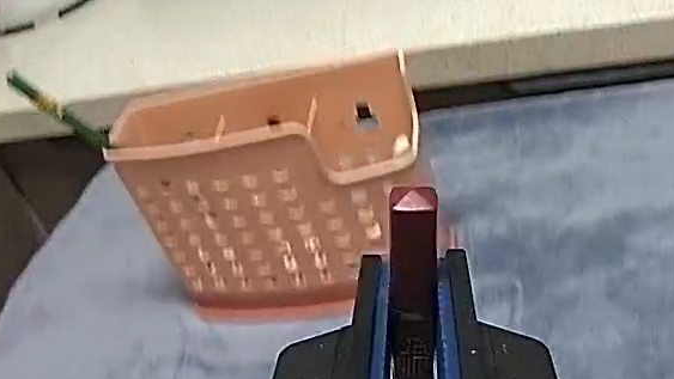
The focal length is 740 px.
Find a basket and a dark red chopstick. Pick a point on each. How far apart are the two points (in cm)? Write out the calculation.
Basket: pixel (268, 214), depth ≈ 42.8 cm
Dark red chopstick: pixel (412, 250), depth ≈ 10.6 cm
Offset in the image plane ≈ 9.8 cm
Depth offset = 42.8 - 10.6 = 32.2 cm
Total distance = √(offset in the image plane² + depth offset²) = √(9.8² + 32.2²) = 33.7 cm
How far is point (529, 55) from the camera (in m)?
0.633
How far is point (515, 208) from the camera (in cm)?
50.8
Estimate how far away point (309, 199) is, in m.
0.422
